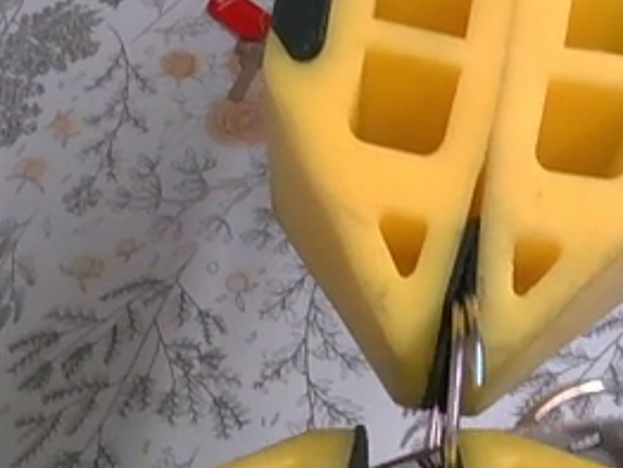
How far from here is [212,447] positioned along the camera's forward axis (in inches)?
14.24

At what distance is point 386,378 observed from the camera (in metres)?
0.10

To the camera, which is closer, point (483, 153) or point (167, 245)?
point (483, 153)

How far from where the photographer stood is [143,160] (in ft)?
1.48

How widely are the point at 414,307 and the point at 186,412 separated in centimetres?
29.0

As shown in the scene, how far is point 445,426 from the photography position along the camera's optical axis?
3.67 inches

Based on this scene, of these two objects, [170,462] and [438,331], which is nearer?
[438,331]

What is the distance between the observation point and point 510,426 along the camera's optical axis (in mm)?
354

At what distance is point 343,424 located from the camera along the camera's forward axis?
0.36m

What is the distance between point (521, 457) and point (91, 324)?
1.098 ft

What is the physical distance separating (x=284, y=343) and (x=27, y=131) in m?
0.18

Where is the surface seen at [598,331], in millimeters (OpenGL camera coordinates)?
(116, -39, -373)

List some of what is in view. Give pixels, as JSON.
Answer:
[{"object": "keyring", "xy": [452, 371]}]

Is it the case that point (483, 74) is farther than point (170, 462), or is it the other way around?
point (170, 462)

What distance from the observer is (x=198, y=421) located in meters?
0.37

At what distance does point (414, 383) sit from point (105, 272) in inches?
13.06

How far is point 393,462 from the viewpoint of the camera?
34.5cm

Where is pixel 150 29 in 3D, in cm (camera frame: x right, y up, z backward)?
(-8.7, 11.2, -50.7)
